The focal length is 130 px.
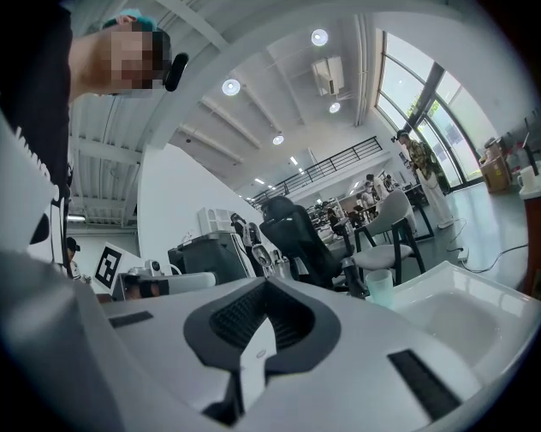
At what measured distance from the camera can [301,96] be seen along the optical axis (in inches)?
149.00

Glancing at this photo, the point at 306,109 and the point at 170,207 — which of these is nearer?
the point at 170,207

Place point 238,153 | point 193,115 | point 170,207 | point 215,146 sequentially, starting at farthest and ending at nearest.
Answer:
point 238,153, point 215,146, point 193,115, point 170,207

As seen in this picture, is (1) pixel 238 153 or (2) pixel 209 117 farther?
(1) pixel 238 153

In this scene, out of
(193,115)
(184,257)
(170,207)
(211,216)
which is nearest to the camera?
(184,257)

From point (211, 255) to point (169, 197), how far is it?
1671 millimetres

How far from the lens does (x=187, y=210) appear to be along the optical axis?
7.272ft

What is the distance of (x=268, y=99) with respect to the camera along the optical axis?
3.882m

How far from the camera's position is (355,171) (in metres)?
4.548

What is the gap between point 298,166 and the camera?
240.30 inches

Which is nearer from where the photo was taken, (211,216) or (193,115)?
(211,216)

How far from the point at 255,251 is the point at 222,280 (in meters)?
1.088

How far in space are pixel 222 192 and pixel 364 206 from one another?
166.61 inches

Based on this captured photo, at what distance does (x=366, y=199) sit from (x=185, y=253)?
438.3cm

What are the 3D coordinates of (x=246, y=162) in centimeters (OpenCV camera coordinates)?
(-123.2, -278.4, 643.0)

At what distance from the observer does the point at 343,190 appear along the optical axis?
563.9 centimetres

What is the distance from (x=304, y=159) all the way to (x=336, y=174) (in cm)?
180.3

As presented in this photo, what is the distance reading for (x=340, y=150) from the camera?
4.971 m

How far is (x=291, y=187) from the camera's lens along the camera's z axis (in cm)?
621.5

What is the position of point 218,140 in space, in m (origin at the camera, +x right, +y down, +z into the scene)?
(-2.313, -3.372, 5.071)

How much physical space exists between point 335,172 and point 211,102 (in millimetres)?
5499

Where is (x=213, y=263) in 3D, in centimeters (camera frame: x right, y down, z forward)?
(-52.2, 43.5, 109.6)

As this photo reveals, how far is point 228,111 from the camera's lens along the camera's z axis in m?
4.059
